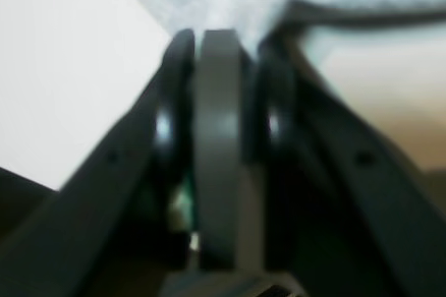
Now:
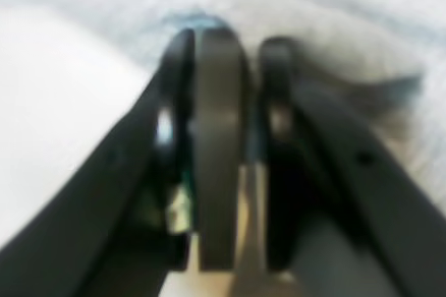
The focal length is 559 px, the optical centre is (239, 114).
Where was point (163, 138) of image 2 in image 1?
on the gripper
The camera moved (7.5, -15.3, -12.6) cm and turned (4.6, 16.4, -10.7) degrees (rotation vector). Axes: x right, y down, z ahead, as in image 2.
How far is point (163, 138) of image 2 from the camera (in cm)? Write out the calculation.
Match in image 1: it moves with the camera, so can't triangulate
Depth by eye ≈ 9.2 cm
